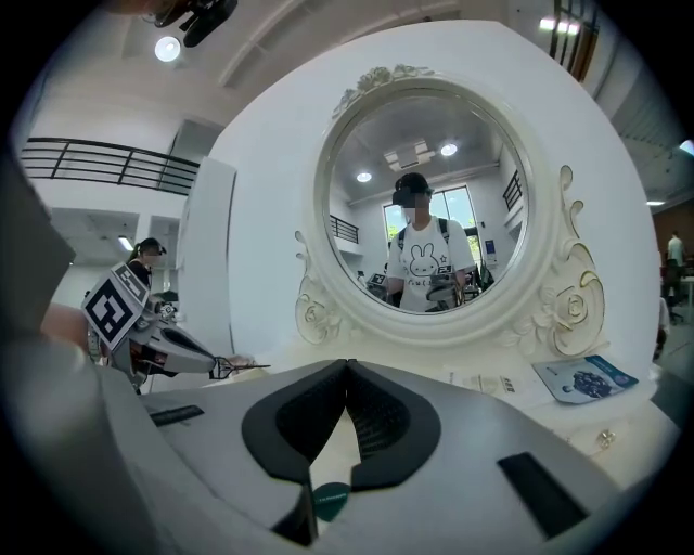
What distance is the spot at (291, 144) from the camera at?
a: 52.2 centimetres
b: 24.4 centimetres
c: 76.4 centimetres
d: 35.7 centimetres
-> a: 52.2 centimetres
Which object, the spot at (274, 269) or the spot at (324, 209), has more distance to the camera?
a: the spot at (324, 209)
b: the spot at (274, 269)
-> b: the spot at (274, 269)
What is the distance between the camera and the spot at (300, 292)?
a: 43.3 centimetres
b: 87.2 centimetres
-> a: 43.3 centimetres
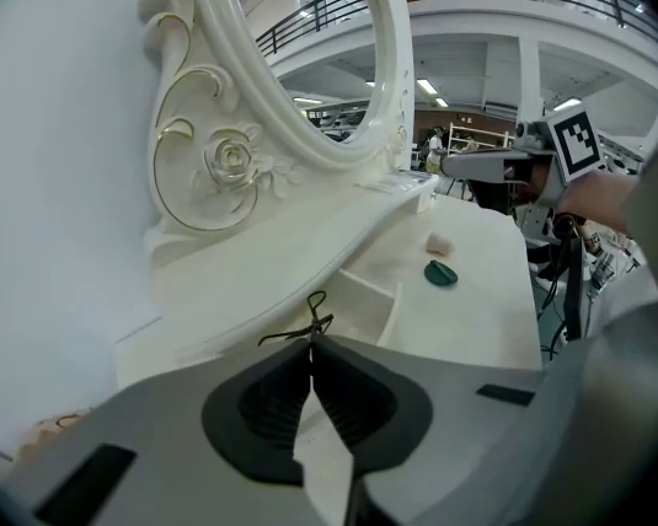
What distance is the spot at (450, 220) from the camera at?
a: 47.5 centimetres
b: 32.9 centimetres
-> a: 47.5 centimetres
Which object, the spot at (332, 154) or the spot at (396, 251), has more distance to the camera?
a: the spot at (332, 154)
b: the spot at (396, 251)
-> b: the spot at (396, 251)
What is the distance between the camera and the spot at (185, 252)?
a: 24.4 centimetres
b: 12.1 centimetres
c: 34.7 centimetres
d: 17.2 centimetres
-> d: 17.2 centimetres
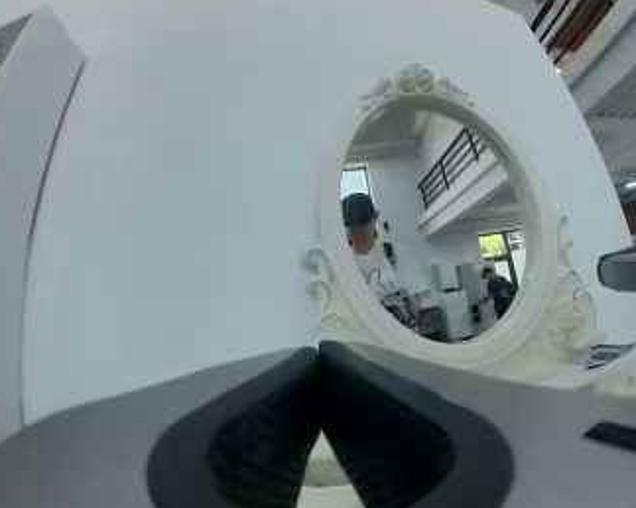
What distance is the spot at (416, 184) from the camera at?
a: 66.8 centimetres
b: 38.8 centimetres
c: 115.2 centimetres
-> a: 66.8 centimetres
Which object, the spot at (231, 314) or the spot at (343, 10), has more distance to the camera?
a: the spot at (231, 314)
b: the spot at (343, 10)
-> b: the spot at (343, 10)
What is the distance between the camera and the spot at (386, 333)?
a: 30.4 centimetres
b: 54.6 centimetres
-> b: 54.6 centimetres
